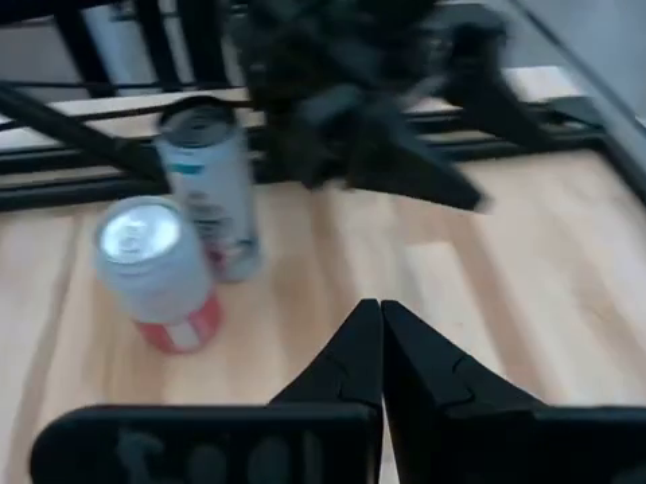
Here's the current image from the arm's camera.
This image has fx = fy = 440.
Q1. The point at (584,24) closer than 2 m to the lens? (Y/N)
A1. N

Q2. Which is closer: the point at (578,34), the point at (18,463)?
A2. The point at (18,463)

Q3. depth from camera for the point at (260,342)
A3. 0.362 m

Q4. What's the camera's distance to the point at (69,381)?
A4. 0.341 m

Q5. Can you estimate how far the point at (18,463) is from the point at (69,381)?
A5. 0.059 m

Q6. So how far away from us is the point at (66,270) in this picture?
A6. 0.404 m

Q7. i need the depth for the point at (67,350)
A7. 0.356 m

